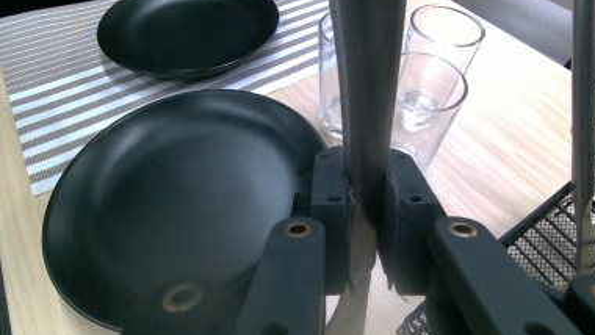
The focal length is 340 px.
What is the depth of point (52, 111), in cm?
34.6
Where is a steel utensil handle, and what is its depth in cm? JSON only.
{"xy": [589, 55], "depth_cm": 13.0}
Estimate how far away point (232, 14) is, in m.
0.45
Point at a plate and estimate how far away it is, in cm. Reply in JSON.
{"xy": [180, 32], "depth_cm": 42.6}
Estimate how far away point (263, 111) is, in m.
0.32
